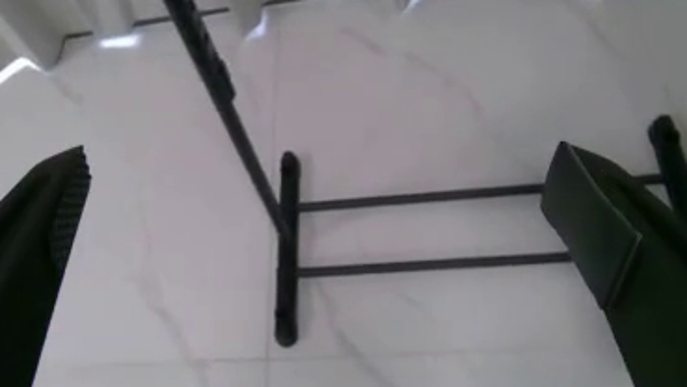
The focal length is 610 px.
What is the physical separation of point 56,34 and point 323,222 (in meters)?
0.90

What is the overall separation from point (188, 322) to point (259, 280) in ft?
0.52

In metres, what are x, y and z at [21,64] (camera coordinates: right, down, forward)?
(-0.857, -0.345, 1.517)

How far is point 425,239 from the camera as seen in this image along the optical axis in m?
1.18

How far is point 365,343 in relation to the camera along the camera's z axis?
3.590ft

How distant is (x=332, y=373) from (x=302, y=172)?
421 mm

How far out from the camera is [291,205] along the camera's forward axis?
1.22 meters

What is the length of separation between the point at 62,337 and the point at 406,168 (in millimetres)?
768

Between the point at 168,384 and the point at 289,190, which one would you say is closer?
the point at 168,384

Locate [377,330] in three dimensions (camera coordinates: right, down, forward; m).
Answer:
(0.056, 0.244, 1.104)

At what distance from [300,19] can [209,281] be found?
69.8 centimetres

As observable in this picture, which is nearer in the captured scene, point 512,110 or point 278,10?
point 512,110

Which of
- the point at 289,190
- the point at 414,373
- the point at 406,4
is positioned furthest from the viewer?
the point at 406,4

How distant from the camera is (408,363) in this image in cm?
106.9

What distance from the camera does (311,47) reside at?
1449 mm

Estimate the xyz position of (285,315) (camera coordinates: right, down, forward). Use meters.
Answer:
(-0.107, 0.220, 1.096)

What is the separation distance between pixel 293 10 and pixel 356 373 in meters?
0.90

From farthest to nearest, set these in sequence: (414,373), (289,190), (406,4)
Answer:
(406,4) > (289,190) > (414,373)

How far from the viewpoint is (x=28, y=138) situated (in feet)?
4.61

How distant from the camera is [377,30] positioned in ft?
4.75

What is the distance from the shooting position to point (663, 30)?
1350mm

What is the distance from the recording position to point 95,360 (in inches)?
44.33

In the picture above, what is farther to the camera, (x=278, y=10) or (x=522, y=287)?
(x=278, y=10)
